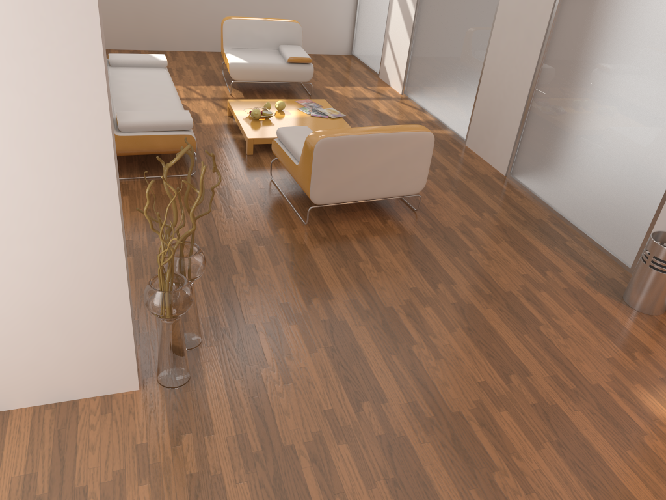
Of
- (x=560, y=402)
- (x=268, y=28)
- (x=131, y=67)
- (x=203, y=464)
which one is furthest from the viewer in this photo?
(x=268, y=28)

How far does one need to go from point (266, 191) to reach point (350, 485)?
257cm

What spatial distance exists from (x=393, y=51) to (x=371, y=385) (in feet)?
17.1

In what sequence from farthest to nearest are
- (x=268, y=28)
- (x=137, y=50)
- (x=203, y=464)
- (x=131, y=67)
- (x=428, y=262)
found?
1. (x=137, y=50)
2. (x=268, y=28)
3. (x=131, y=67)
4. (x=428, y=262)
5. (x=203, y=464)

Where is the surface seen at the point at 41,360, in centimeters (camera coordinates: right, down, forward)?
(-118, 45, 234)

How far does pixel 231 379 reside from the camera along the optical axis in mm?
2694

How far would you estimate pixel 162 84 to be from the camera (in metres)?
5.12

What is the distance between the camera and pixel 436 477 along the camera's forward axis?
2.35 m

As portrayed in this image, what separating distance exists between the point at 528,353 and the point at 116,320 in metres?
2.07

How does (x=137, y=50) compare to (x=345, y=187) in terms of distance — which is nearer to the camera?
(x=345, y=187)

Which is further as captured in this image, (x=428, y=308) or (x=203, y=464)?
(x=428, y=308)

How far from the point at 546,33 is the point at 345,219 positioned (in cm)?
215

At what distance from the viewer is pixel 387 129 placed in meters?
3.84

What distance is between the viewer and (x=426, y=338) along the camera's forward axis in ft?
10.1

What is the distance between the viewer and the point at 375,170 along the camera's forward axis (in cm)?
392

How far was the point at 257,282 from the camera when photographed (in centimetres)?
336

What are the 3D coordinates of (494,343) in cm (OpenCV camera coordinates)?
(87, 50, 311)

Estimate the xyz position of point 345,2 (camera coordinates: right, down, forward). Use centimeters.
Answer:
(16, -336, 786)

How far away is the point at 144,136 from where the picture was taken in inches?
164

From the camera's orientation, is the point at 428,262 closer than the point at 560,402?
No

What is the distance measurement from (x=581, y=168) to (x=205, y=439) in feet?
10.8

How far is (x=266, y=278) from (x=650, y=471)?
6.99 ft

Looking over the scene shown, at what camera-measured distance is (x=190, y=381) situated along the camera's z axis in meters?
2.66
